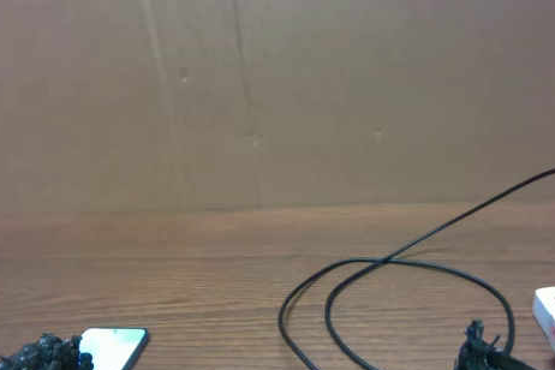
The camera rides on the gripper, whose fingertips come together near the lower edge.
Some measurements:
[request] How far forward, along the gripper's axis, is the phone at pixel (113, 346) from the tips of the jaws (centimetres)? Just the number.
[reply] 22.0
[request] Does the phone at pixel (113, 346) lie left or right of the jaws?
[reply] left
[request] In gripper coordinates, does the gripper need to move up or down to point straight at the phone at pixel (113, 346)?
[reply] down
